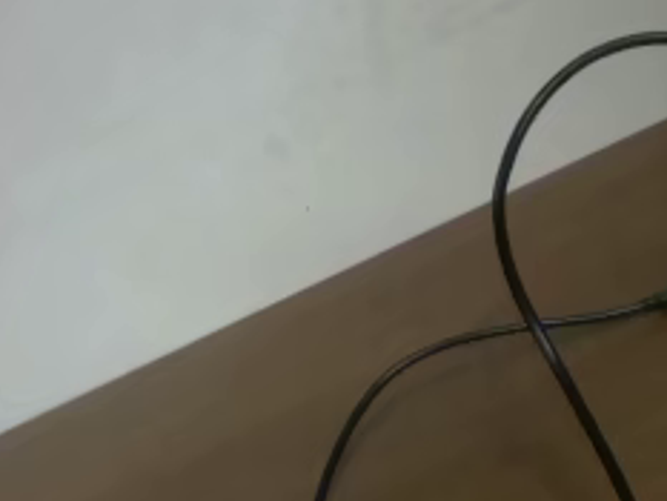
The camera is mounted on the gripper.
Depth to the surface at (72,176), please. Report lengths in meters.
0.620 meters
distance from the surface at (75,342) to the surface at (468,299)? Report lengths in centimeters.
29.5 centimeters
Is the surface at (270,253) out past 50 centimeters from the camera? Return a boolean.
true
